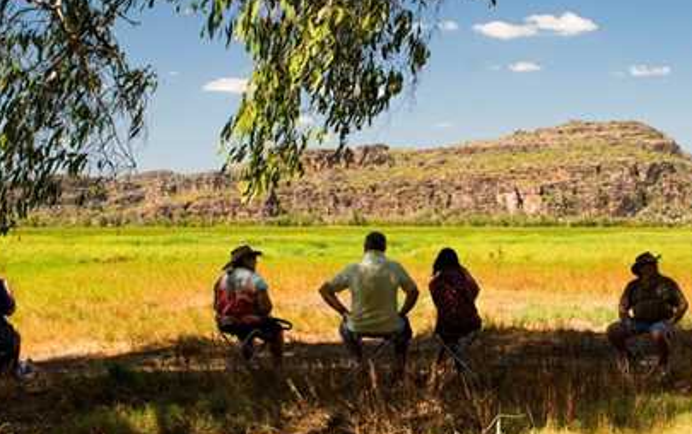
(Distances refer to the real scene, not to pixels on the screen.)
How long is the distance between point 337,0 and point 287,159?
4.01ft

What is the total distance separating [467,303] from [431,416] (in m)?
1.28

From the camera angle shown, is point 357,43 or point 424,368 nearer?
point 357,43

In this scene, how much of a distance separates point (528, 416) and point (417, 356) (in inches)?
227

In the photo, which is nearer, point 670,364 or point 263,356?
point 670,364

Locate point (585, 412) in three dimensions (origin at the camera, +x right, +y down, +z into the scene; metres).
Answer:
(1.97, 1.61, 7.18)

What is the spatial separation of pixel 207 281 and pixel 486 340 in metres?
14.7

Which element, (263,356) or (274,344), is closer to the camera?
(274,344)

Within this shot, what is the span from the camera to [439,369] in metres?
8.61

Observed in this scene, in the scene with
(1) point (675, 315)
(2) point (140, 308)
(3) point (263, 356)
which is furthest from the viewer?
(2) point (140, 308)

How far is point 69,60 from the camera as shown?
8277 millimetres

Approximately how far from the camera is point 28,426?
7898 mm

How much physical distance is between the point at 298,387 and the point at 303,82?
3767 millimetres

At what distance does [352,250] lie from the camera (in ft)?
168

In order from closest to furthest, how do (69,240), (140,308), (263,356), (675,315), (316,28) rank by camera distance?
(316,28)
(675,315)
(263,356)
(140,308)
(69,240)

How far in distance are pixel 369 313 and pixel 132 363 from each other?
538cm

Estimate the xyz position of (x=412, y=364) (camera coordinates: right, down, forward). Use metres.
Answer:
(0.75, 1.65, 9.89)

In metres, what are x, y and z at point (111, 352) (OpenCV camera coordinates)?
(-3.60, 2.12, 14.18)

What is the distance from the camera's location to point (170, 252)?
45222mm

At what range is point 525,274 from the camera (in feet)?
95.3

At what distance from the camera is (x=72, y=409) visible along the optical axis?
8.57 m

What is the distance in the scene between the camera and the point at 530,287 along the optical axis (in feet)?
83.2

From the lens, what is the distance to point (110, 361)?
13.2 m
